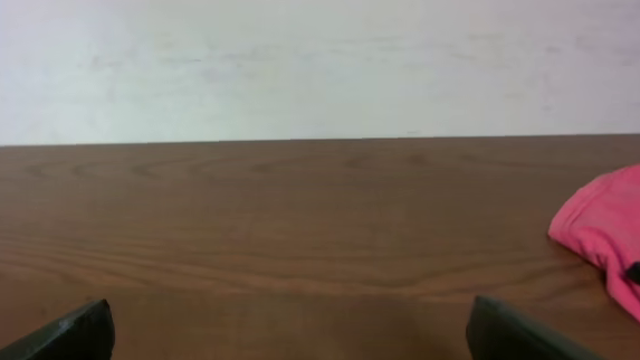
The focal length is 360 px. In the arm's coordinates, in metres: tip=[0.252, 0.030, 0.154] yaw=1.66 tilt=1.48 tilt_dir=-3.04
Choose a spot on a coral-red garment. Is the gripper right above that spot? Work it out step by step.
Coral-red garment: pixel (599, 224)
Spot straight below the gripper: below the picture
Offset right in the picture ≈ 0.283 m
Offset up in the picture ≈ 0.221 m
Picture right, in the arm's axes = (cos(yaw), sin(yaw)) = (cos(1.66), sin(1.66)) = (-0.089, 0.996)
Picture up, in the arm's axes = (-sin(yaw), cos(yaw)) = (-0.996, -0.089)
Move = offset right × picture right + offset up × picture up = 0.283 × (-0.089, 0.996) + 0.221 × (-0.996, -0.089) = (-0.245, 0.262) m
Goal = tip + move = (0.252, 0.030) + (-0.245, 0.262) = (0.007, 0.292) m
Distance to move = √((-0.245)² + 0.262²) = 0.359 m
Lined up (within 0.02 m)? 0.359 ≥ 0.02, so no
